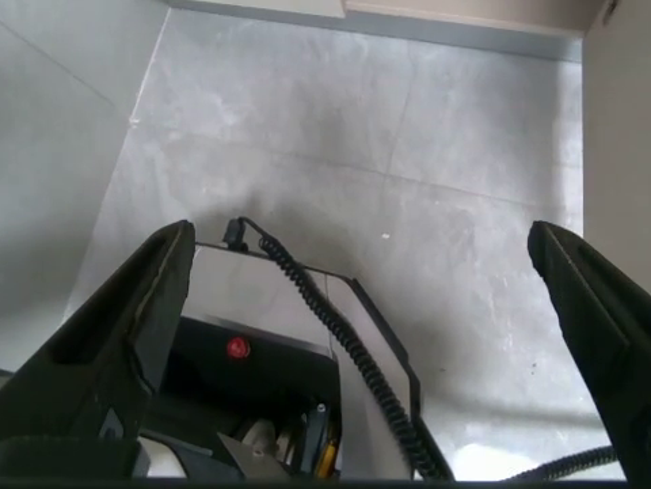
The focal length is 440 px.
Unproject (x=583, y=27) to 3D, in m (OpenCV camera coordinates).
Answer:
(0.374, -0.313, 0.635)

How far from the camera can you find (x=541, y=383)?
0.706 metres

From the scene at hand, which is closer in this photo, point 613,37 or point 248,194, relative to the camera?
point 613,37

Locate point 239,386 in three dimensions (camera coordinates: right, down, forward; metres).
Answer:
(-0.110, 0.181, 0.570)

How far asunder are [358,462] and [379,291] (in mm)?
326

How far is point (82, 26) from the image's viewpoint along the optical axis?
0.782m

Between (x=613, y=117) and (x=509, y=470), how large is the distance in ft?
1.762

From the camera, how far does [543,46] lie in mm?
745

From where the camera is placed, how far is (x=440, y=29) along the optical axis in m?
0.767

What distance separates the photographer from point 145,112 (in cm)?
94.5

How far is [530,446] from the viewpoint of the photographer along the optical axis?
27.36 inches

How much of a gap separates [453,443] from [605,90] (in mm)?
558

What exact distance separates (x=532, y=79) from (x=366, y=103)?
300 mm

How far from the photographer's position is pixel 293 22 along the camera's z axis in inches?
35.30

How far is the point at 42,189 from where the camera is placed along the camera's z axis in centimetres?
79.6

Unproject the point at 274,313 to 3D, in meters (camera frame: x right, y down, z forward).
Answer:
(-0.063, 0.085, 0.552)

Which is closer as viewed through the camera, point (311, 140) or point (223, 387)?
point (223, 387)

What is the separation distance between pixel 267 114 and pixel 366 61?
220 mm

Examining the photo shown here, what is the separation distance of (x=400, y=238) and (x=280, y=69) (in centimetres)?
42.2

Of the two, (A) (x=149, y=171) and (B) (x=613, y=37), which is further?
(A) (x=149, y=171)

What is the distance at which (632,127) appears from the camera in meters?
0.457
